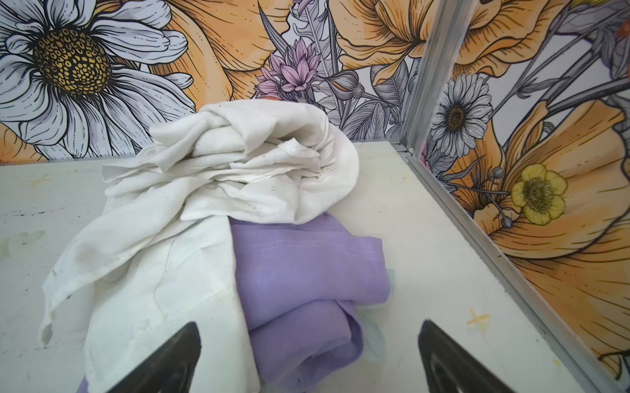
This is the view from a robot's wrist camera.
Which way in the onboard image, up or down, gets the tool pointing at the white fabric seen at (252, 160)? Tell me briefly. -> Should be up.
If you want to line up with the white fabric seen at (252, 160), is it a left or a right move? Tell me briefly. -> I'm going with left.
How far do the fingertips need to slide left or right to match up with the cloth seen at (309, 271)? Tell me briefly. -> 0.002 metres right, more or less.
How far must the jaws travel forward to reach the level of the cloth seen at (309, 271)? Tell me briefly. -> Approx. 0.063 metres.
How far in front of the end effector tip, along its axis, is the white fabric seen at (252, 160)? Tell me briefly. -> Looks like 0.131 metres.
